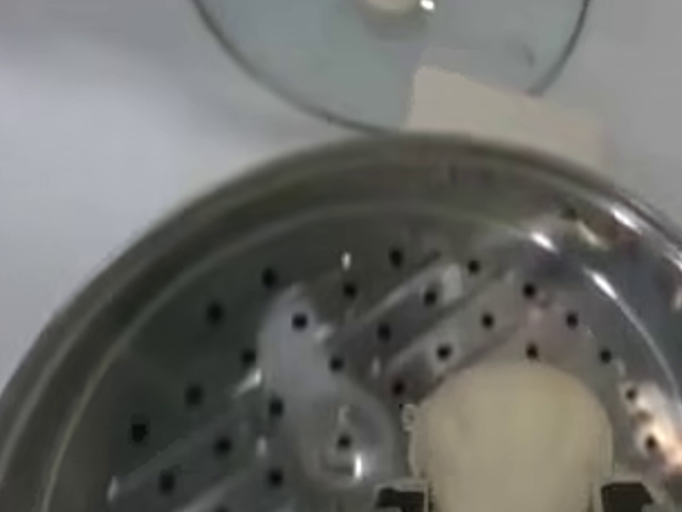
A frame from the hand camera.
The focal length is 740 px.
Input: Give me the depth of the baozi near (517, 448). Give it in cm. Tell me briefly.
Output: From the viewpoint of this photo, the baozi near (517, 448) is 21.8 centimetres away.
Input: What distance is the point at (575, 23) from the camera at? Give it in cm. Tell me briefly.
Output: Looking through the camera, the point at (575, 23) is about 51.4 centimetres away.
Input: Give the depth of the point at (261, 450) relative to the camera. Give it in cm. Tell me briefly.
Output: Looking through the camera, the point at (261, 450) is about 30.4 centimetres away.
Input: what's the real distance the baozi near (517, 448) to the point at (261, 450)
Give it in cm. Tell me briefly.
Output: As the crow flies, the baozi near (517, 448) to the point at (261, 450) is 12.2 centimetres.
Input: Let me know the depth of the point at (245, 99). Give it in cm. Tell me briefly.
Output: Looking through the camera, the point at (245, 99) is about 48.9 centimetres away.
